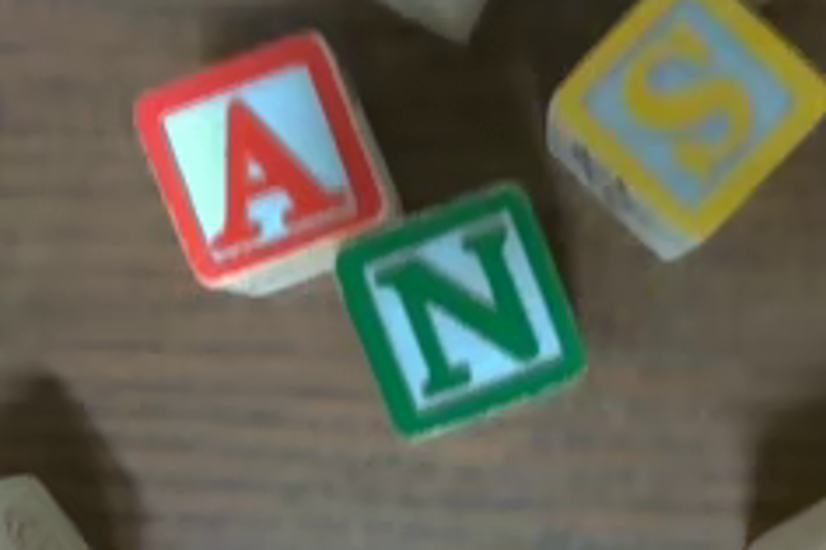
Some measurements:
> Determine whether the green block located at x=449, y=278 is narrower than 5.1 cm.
Yes
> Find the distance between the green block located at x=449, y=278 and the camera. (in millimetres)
From the viewpoint of this photo, the green block located at x=449, y=278 is 163 mm away.
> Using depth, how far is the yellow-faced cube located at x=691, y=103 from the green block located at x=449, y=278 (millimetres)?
In the real scene, the yellow-faced cube located at x=691, y=103 and the green block located at x=449, y=278 are separated by 43 mm, point to point.
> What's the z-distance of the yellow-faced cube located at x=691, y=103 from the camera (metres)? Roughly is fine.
The yellow-faced cube located at x=691, y=103 appears at a camera distance of 0.16 m.
